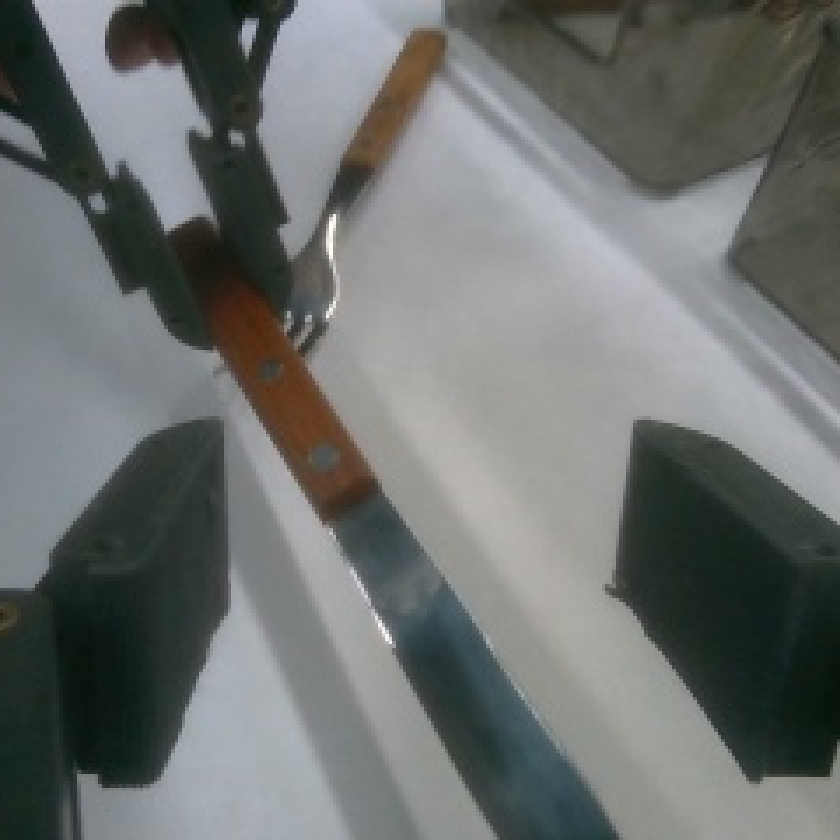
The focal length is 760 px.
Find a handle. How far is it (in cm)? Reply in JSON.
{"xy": [323, 460], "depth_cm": 14.7}
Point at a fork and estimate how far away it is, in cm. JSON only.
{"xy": [313, 267], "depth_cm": 25.2}
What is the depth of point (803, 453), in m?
0.21
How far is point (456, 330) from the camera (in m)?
0.23
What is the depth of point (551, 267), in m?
0.25
